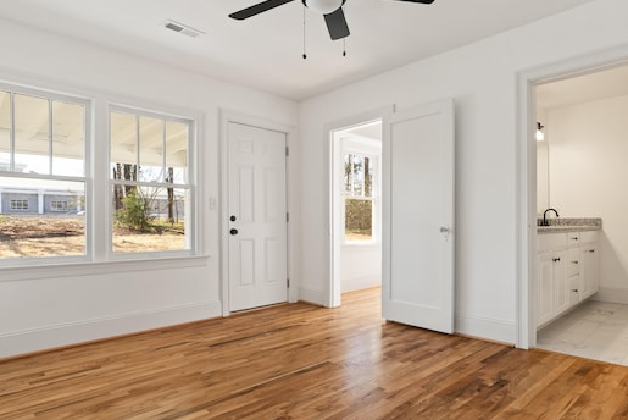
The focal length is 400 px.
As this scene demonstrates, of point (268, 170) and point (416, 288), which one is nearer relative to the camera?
point (416, 288)

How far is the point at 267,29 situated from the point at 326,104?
1.69 metres

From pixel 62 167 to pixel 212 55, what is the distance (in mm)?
1674

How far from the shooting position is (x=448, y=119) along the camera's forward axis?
362 centimetres

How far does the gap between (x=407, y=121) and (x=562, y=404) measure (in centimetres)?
269

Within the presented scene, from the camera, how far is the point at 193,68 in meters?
4.22

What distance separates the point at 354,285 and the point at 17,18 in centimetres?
480

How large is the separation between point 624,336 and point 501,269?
135 centimetres

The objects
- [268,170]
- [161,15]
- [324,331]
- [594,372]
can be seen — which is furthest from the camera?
[268,170]

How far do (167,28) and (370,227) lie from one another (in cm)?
420

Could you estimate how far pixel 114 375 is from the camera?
9.01 ft

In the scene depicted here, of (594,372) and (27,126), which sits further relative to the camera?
(27,126)

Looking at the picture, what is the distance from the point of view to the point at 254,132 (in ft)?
16.0

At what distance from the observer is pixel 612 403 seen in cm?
219

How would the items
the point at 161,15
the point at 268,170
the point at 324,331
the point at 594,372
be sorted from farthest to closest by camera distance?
1. the point at 268,170
2. the point at 324,331
3. the point at 161,15
4. the point at 594,372

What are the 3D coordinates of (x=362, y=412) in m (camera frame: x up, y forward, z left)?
(-1.10, 2.13, -0.27)

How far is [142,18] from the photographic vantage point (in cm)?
320

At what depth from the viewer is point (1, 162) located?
326cm

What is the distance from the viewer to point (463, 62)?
144 inches

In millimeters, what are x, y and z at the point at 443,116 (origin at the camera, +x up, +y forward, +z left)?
(841, 3661, -1174)

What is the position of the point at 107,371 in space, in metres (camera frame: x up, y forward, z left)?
(-1.15, 2.82, 1.46)

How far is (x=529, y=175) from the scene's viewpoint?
3224mm
